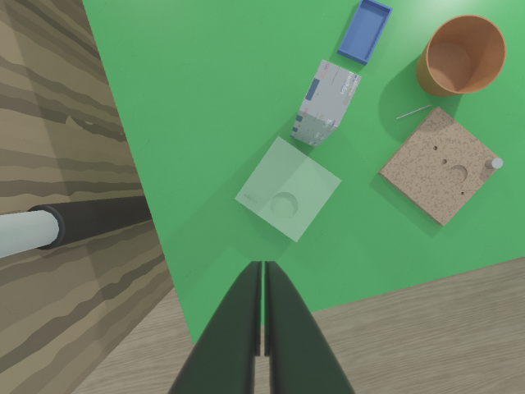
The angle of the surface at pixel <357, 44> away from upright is 90°.
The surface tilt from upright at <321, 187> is 90°.
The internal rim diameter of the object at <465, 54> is 5 in.
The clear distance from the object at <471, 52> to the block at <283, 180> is 8 in.
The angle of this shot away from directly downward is 4°.
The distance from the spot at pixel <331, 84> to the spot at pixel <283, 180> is 7 in.
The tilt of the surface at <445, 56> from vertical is 90°.
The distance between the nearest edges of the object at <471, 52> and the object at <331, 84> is 6 in.
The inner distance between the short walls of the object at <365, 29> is 4 in.
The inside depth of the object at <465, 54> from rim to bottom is 2 in.
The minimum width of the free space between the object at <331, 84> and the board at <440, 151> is 5 in.
